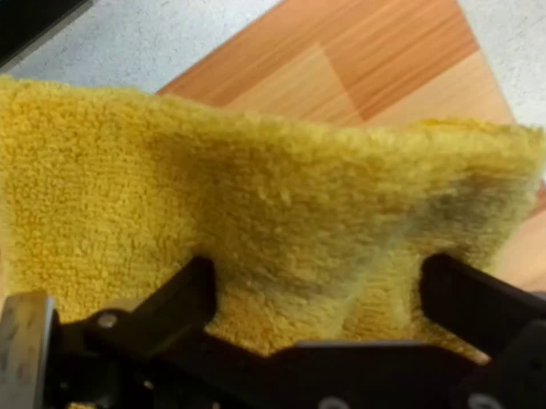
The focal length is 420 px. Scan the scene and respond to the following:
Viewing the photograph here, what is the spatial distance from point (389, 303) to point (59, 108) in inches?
4.94

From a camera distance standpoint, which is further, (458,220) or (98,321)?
(458,220)

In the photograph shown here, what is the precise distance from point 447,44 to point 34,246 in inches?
6.17

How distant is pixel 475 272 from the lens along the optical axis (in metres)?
0.125

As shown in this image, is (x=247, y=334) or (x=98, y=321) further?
(x=247, y=334)

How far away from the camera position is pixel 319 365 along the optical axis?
0.279ft

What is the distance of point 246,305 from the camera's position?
0.460ft

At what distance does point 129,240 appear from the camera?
13.9 cm

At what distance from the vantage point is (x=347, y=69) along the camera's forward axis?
0.467 feet

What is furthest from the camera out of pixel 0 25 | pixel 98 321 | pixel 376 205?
pixel 0 25

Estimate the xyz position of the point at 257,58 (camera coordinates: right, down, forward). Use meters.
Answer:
(-0.005, -0.049, 0.140)

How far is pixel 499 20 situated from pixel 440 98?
700 mm

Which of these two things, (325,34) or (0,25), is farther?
(0,25)

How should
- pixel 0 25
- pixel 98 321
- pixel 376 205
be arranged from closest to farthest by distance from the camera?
1. pixel 98 321
2. pixel 376 205
3. pixel 0 25

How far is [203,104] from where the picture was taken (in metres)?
0.141

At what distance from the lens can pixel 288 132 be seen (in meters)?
0.121

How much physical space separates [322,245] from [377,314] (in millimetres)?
34

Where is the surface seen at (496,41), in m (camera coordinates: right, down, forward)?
(0.368, -0.270, 0.721)

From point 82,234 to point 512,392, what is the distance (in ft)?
0.414

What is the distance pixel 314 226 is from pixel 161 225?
51 mm

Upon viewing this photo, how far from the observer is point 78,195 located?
0.136 m

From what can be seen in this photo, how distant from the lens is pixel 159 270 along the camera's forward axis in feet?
0.464

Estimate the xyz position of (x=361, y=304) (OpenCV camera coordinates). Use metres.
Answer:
(0.029, 0.034, 0.142)
